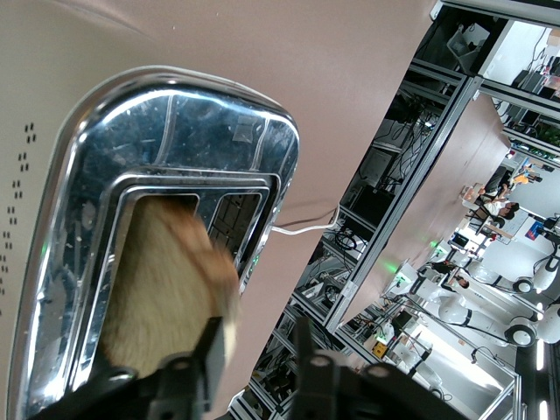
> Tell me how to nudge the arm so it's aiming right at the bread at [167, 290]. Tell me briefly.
Translate 4.5 cm to the left and 2.1 cm up.
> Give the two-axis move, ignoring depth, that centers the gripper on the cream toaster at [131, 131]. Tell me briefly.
Shift it 4.7 cm to the left and 9.4 cm up.
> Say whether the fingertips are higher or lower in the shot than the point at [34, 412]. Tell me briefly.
In the shot, the fingertips appear higher than the point at [34, 412].
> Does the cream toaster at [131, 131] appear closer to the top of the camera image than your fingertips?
Yes.
